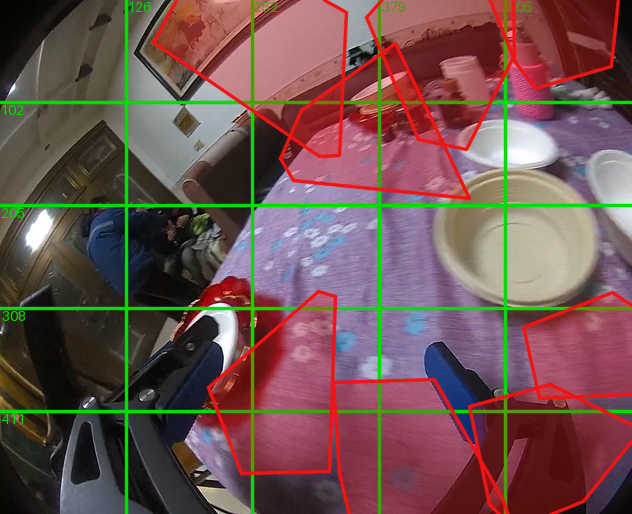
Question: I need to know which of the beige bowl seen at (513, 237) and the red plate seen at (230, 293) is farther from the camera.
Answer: The red plate.

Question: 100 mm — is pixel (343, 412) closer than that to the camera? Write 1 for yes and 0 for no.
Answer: 0

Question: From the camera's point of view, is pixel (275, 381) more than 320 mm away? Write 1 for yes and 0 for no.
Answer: 0

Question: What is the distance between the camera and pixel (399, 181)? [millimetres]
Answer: 321 mm.

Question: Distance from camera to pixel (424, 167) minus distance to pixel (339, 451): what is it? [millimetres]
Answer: 151 mm.

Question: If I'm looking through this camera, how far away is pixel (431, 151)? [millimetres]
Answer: 319 mm.

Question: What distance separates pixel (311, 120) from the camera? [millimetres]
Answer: 1412 mm.

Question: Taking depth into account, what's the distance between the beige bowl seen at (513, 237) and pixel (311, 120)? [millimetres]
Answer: 1601 mm.

